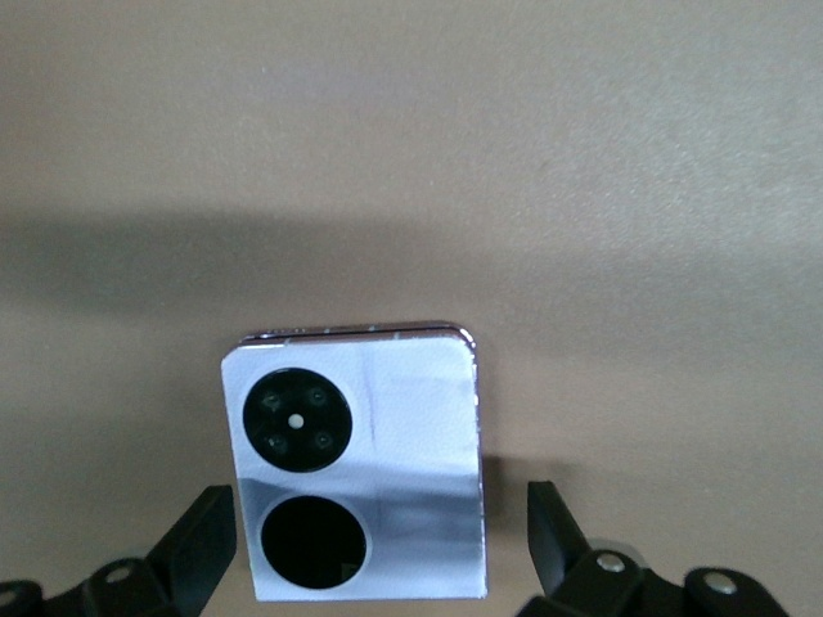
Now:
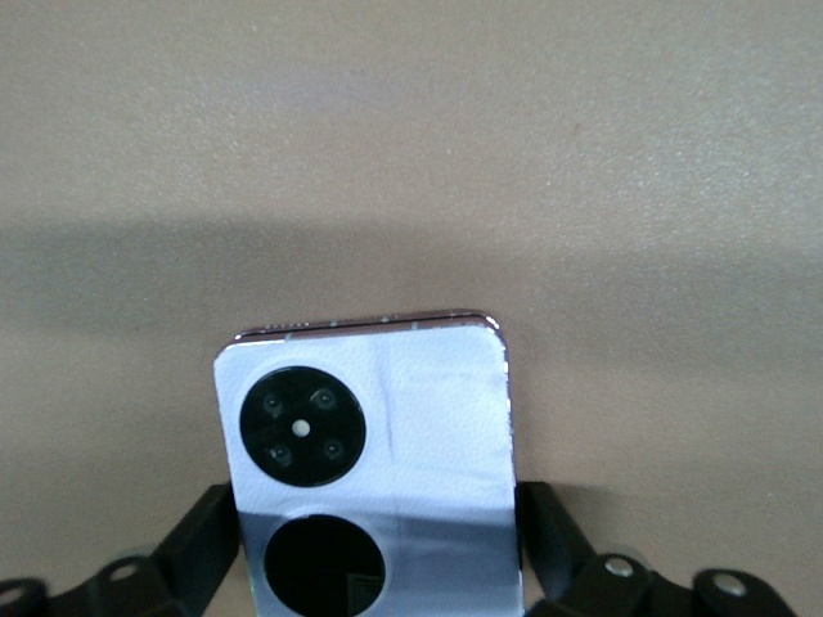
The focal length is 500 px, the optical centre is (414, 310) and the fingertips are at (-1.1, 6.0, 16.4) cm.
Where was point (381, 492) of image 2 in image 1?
[364, 479]
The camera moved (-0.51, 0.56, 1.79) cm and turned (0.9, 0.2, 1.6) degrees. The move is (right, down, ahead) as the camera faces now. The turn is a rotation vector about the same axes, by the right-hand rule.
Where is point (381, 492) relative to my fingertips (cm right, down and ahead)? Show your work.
Same point in image 1: (364, 479)
Lens distortion: small
Corrected for the turn = (364, 479) rotated by (-0.9, -0.2, -1.6) degrees = (367, 489)
Shift in x = 367 - 381 = -14 px
Pixels from centre = 367 - 414 = -47 px
Depth = (focal length * move right - pixels from centre * move ahead) / shift = (500 * (-0.51) - (-47) * 1.79) / (-14) = (-255 - (-84.13)) / (-14) = -170.87 / (-14) = 12.2 cm
Right of the camera = (x - centre x) * depth / focal length = (381 - 414) * 12.2 / 500 = -0.8 cm
Down from the camera = (y - centre y) * depth / focal length = (492 - 310) * 12.2 / 500 = 4.4 cm
Offset = (right, down, depth) - fingertips = (-0.8, 4.4, 12.2) - (-1.1, 6.0, 16.4) = (0.3, -1.6, -4.2) cm
Between the fingers? no
